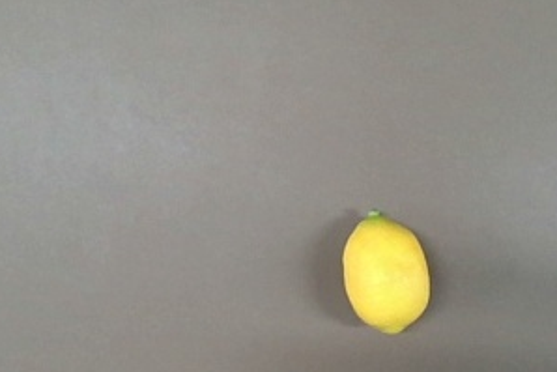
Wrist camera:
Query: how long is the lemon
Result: 9.2 cm
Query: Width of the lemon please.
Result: 6.2 cm
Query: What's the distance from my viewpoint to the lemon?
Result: 53.1 cm
